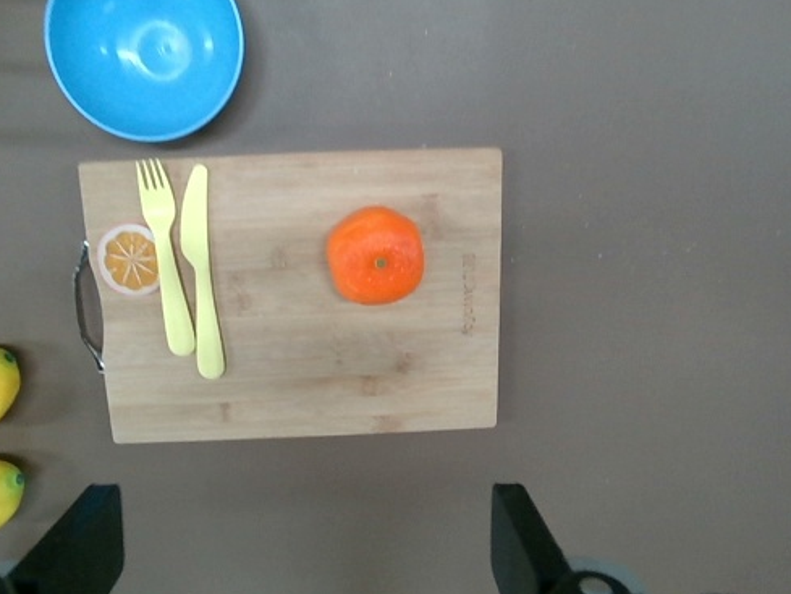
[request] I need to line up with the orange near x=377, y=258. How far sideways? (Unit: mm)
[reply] Right by 31 millimetres
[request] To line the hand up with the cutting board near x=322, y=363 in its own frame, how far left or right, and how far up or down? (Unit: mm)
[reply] Left by 11 millimetres, down by 54 millimetres
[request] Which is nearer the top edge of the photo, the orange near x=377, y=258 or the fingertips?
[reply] The orange near x=377, y=258
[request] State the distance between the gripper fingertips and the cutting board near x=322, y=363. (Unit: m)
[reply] 0.360 metres
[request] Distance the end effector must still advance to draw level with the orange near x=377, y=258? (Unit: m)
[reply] 0.285 metres
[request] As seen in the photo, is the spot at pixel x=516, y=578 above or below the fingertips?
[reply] Below
